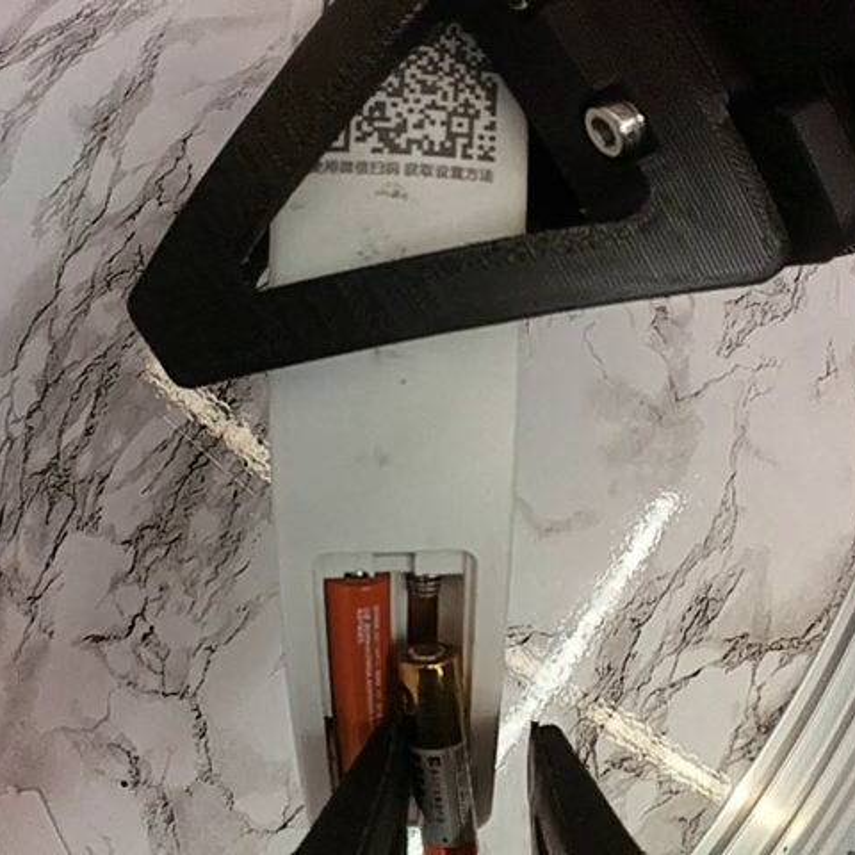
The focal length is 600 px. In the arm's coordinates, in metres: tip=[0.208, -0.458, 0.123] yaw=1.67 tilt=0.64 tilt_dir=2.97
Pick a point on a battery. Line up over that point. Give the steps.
Battery: at (428, 668)
Where the gripper would land: (467, 752)
Error right in the image ≈ -0.007 m
Error up in the image ≈ 0.017 m
Image right, in the arm's axes = (cos(yaw), sin(yaw)) = (cos(1.67), sin(1.67)) = (-0.099, 0.995)
Image up, in the arm's axes = (-sin(yaw), cos(yaw)) = (-0.995, -0.099)
Move = error right × image right + error up × image up = -0.007 × (-0.099, 0.995) + 0.017 × (-0.995, -0.099) = (-0.016, -0.009) m
New position = tip + move = (0.208, -0.458) + (-0.016, -0.009) = (0.192, -0.467) m
Length of the move = √((-0.016)² + (-0.009)²) = 0.018 m
Lined up to begin with (within 0.02 m)? 0.018 < 0.02, so yes
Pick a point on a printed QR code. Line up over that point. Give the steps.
Printed QR code: at (437, 105)
Where the gripper would land: (467, 752)
Error right in the image ≈ -0.010 m
Error up in the image ≈ 0.092 m
Image right, in the arm's axes = (cos(yaw), sin(yaw)) = (cos(1.67), sin(1.67)) = (-0.099, 0.995)
Image up, in the arm's axes = (-sin(yaw), cos(yaw)) = (-0.995, -0.099)
Move = error right × image right + error up × image up = -0.010 × (-0.099, 0.995) + 0.092 × (-0.995, -0.099) = (-0.091, -0.019) m
New position = tip + move = (0.208, -0.458) + (-0.091, -0.019) = (0.117, -0.477) m
Length of the move = √((-0.091)² + (-0.019)²) = 0.093 m
Lined up to begin with (within 0.02 m)? 0.093 ≥ 0.02, so no
